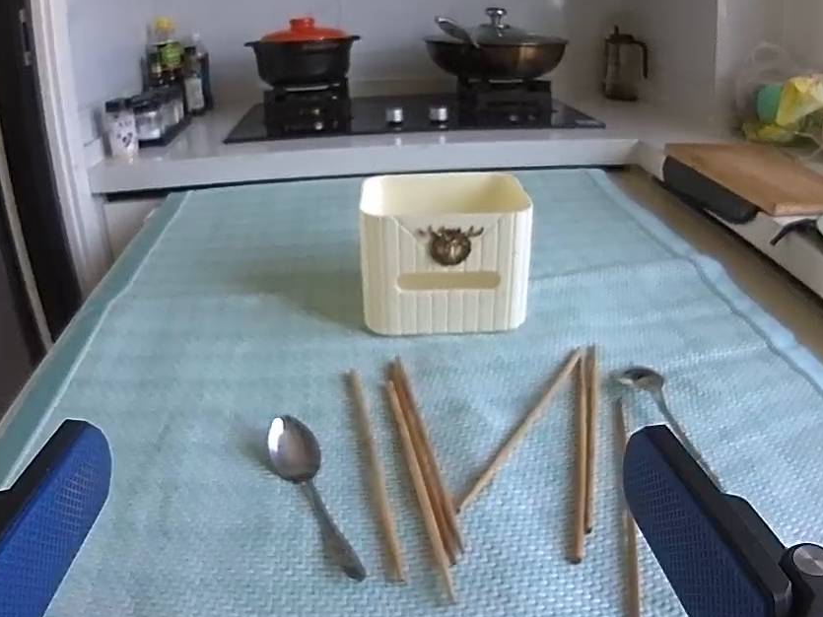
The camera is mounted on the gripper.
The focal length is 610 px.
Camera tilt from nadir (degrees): 61°
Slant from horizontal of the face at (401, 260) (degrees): 89°
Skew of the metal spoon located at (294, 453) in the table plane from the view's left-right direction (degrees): 56°
